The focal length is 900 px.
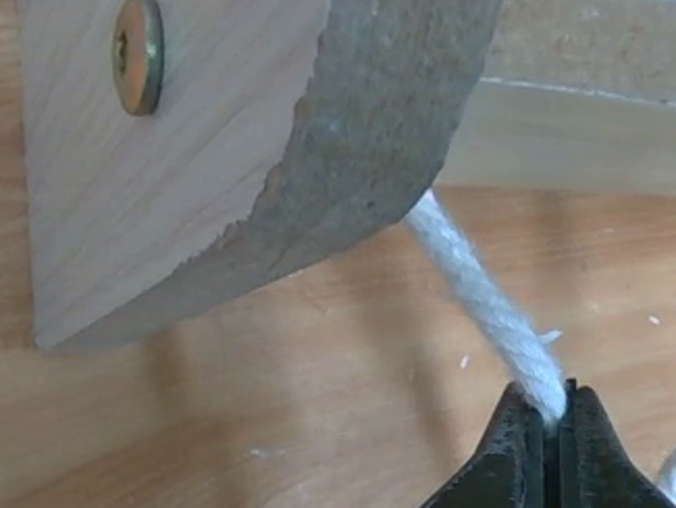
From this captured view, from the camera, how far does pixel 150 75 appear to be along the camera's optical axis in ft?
0.32

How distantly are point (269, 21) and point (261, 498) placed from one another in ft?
0.47

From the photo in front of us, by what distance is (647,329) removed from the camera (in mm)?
244

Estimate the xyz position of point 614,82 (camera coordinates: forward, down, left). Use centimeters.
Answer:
(9.2, -1.8, -2.9)

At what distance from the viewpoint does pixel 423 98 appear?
0.207ft

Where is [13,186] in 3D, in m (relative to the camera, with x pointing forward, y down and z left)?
(0.189, -0.012, 0.058)

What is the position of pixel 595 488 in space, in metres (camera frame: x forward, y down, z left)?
(0.094, 0.026, -0.028)

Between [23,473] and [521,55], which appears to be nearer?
[521,55]

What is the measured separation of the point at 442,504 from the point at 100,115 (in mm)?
67

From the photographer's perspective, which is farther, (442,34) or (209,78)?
(209,78)

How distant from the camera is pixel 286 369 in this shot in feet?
0.66

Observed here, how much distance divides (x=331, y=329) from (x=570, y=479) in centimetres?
11.4

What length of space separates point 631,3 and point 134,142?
0.06 meters

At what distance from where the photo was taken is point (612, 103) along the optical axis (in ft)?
0.31

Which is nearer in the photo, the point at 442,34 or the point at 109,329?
the point at 442,34

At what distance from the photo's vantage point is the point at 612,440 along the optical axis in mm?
110

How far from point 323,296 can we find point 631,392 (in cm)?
9.2

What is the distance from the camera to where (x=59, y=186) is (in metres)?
0.15

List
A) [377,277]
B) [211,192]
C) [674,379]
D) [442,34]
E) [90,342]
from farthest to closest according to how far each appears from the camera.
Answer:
[674,379] > [377,277] > [90,342] > [211,192] > [442,34]

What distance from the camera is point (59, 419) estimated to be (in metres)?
0.18

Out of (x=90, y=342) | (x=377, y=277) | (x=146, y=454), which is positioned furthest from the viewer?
(x=377, y=277)

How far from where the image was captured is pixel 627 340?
240mm

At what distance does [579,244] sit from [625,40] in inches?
5.96
